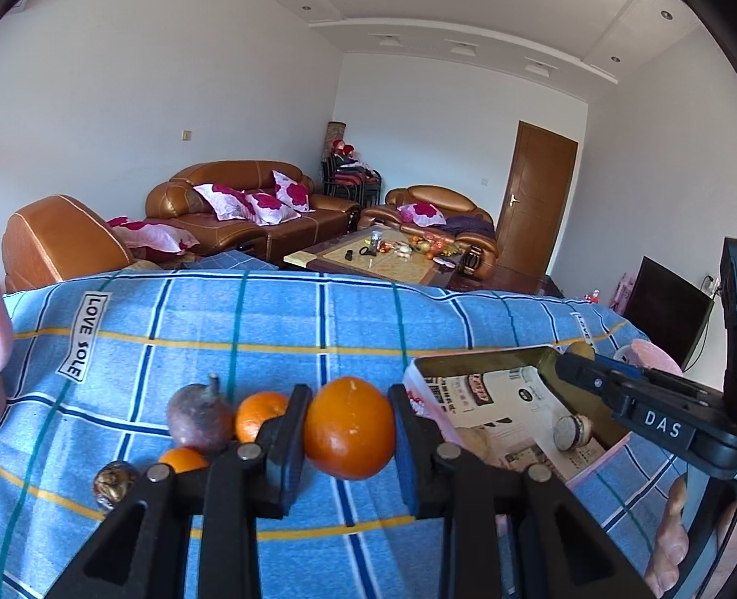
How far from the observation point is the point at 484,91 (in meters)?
3.27

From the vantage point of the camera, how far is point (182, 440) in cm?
14.7

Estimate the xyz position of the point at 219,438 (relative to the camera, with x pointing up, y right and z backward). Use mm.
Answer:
(-86, -91, -159)

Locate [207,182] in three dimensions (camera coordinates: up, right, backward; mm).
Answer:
(943, -1251, -2045)

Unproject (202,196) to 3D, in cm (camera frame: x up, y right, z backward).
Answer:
(77.3, -119.9, -191.0)

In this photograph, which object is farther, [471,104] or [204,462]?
[471,104]

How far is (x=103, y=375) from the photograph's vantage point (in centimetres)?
17.7

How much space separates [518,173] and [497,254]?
148.0 cm

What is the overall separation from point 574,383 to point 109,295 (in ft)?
1.28

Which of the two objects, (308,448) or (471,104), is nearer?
(308,448)

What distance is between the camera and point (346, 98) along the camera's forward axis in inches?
149.84

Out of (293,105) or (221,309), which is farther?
(293,105)

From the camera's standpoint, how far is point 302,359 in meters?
0.26

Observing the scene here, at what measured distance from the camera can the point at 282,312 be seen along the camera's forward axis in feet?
0.90

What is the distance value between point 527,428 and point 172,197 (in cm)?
236.9

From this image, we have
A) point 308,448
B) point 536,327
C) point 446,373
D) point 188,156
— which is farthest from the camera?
point 188,156

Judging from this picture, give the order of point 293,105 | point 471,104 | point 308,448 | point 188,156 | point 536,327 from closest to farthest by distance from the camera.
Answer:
point 308,448
point 536,327
point 188,156
point 293,105
point 471,104

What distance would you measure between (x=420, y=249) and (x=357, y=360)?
68.59 inches

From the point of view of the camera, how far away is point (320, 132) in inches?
148.39

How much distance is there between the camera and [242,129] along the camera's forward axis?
2.51 m

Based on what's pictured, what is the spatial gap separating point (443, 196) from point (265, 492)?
3.93 m

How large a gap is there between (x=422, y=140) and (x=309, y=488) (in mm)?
4349

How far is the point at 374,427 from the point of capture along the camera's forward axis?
93 millimetres
